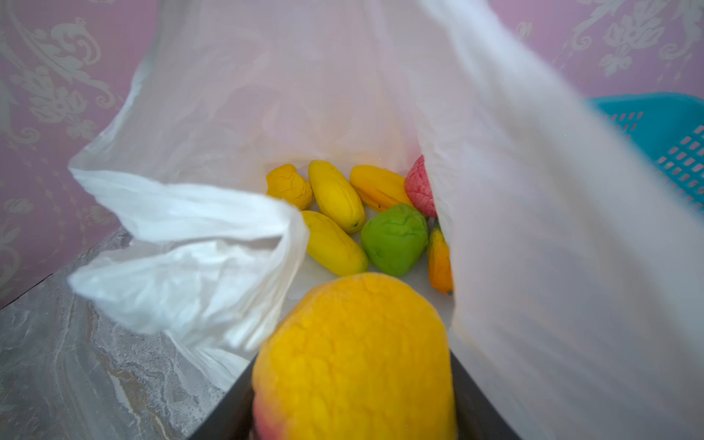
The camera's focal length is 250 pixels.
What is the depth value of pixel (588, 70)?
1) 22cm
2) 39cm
2
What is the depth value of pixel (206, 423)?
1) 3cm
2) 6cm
2
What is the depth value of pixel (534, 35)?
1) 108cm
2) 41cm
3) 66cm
2
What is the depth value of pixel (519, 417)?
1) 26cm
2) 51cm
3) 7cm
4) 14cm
4
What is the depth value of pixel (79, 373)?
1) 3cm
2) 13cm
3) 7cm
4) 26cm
4
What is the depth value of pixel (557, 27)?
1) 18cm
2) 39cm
2
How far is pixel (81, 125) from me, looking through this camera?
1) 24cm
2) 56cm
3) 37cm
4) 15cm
3
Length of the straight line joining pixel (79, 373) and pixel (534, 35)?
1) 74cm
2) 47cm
1
